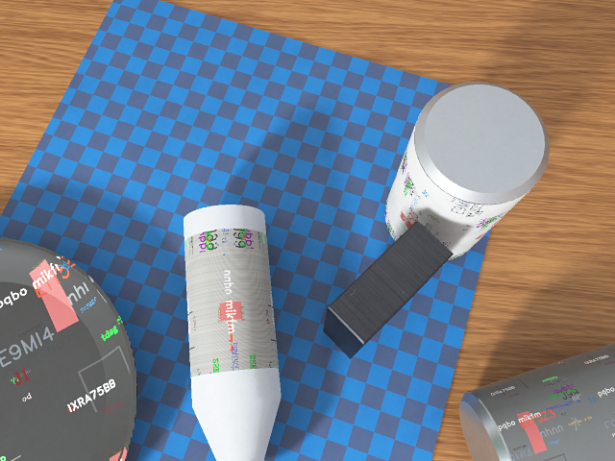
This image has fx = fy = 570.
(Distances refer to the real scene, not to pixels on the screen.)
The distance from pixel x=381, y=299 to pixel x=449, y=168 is 71 millimetres.
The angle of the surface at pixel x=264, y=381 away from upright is 44°.
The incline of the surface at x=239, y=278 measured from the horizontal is 21°.
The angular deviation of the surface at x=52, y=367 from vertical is 90°.
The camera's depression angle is 73°.
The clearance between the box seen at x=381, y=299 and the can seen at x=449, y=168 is 11 millimetres.
